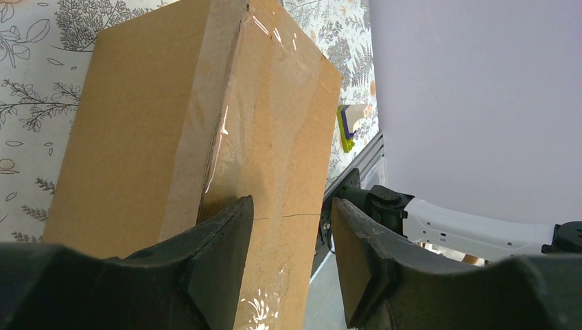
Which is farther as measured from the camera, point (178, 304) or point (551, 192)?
point (551, 192)

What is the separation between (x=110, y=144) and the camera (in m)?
0.18

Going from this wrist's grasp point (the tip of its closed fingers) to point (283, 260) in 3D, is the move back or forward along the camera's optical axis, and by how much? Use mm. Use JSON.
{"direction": "forward", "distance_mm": 34}

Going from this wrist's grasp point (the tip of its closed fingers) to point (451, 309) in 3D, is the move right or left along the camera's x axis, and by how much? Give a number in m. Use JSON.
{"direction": "right", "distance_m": 0.026}

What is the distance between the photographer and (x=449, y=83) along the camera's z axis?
0.70 metres

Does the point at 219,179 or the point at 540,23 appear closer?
the point at 219,179

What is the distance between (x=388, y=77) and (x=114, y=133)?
0.72m

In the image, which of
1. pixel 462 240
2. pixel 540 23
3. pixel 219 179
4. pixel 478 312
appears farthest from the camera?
pixel 540 23

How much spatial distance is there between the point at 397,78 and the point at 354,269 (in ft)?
2.48

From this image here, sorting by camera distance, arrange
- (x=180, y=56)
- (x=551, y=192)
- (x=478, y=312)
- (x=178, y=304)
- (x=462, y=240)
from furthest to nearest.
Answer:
(x=551, y=192), (x=462, y=240), (x=180, y=56), (x=178, y=304), (x=478, y=312)

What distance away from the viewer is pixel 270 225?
171 millimetres

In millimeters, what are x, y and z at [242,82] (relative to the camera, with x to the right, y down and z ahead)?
(-24, -41, 143)

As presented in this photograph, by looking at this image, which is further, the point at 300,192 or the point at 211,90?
the point at 300,192

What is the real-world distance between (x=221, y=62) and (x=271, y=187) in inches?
2.81

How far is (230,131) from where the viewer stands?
0.455 feet

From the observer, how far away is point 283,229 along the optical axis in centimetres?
18.1

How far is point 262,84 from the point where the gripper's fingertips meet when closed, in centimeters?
6.4

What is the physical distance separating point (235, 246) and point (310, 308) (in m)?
0.50

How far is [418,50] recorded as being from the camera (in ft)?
2.30

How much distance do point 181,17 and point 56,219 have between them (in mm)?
161

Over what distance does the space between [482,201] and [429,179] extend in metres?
0.14

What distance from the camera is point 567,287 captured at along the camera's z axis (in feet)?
0.10

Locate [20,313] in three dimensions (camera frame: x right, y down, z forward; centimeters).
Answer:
(-2.8, 1.5, 3.0)

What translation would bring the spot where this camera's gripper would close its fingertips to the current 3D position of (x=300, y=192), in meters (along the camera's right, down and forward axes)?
(0.007, -0.003, 0.045)

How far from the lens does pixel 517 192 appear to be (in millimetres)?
723

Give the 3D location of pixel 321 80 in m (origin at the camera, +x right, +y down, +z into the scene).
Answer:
(0.020, -0.061, 0.206)

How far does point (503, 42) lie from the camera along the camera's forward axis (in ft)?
2.01
